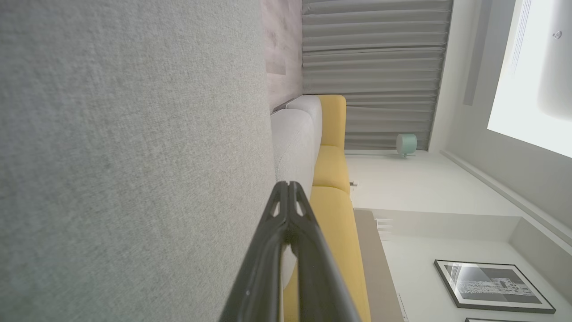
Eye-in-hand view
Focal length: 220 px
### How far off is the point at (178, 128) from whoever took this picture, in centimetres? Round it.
15

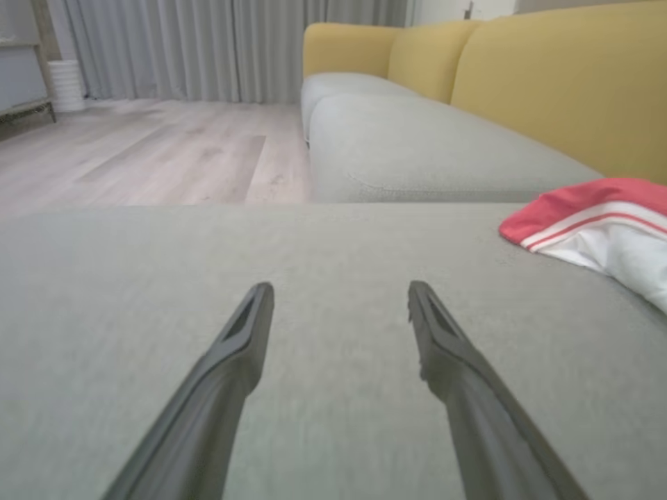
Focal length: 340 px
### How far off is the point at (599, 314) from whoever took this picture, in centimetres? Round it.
22

